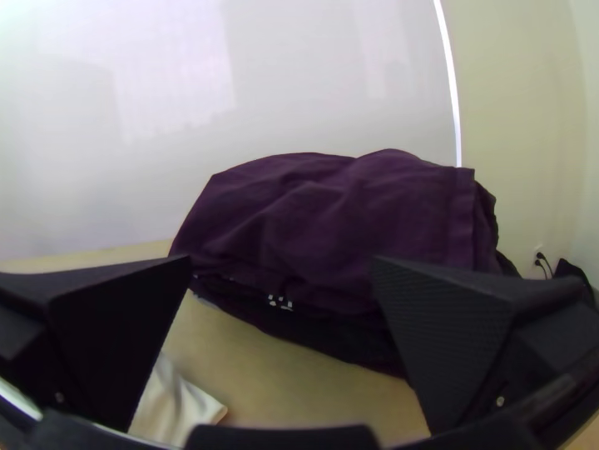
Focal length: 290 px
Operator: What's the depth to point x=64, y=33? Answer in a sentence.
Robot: It's about 42.2 centimetres away.
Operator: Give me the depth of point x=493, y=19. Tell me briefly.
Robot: 54.8 centimetres from the camera.
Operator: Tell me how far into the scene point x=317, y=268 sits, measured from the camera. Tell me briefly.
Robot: Maybe 18.5 centimetres.
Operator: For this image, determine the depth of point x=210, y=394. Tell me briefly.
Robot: About 20.9 centimetres from the camera.
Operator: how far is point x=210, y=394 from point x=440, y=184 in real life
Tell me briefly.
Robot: Best guess: 25.2 centimetres.
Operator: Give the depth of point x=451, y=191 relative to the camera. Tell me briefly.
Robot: Depth: 18.7 centimetres.
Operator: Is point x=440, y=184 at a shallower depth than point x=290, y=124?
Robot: yes
